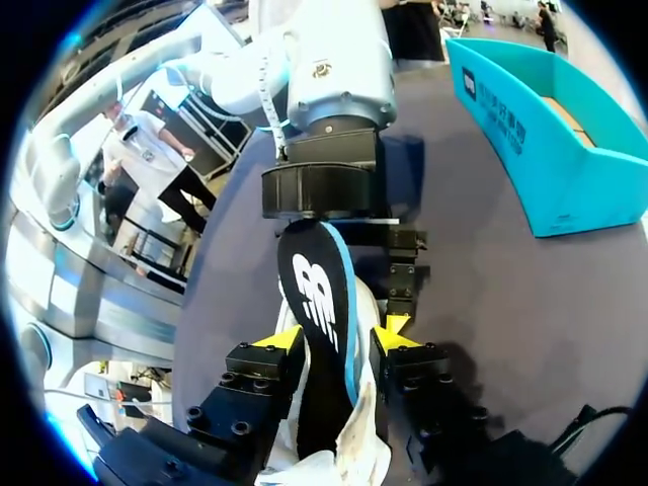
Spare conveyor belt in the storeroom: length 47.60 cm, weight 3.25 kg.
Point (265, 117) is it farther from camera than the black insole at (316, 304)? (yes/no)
Yes
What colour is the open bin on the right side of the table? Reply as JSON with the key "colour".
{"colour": "turquoise"}
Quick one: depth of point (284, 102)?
7.7 inches
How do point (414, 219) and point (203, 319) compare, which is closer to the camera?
Point (414, 219)
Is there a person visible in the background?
Yes, there is.
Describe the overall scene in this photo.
A wide-angle view shows black grippers with yellow tips working with an insole and a white shoe over a dark grey table. A white robot arm reaches in from the top, and an open bin sits on the right. People and equipment can be seen in the room behind.
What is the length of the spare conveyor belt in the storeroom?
47.60 cm
